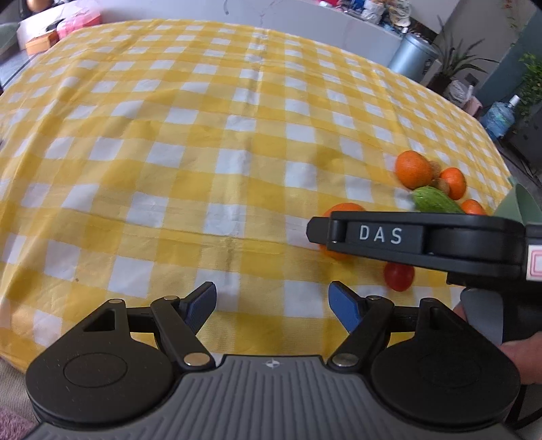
Which is at a greater distance from the camera, the red cherry tomato near column 399, row 276 or the bin near column 412, row 58? Reply in plain English. The bin is further away.
Which is at a greater distance from the camera, point column 155, row 78 or point column 205, row 222? Reply in plain English. Point column 155, row 78 is further away.
Which is at a greater distance from the camera, point column 363, row 342 or point column 294, row 119? Reply in plain English. Point column 294, row 119 is further away.
Not the pixel distance, the real one: how far is the red cherry tomato near column 399, row 276 from the bin near column 412, row 58? Answer in inches. Round it. Reply in plain English. Around 63 inches.
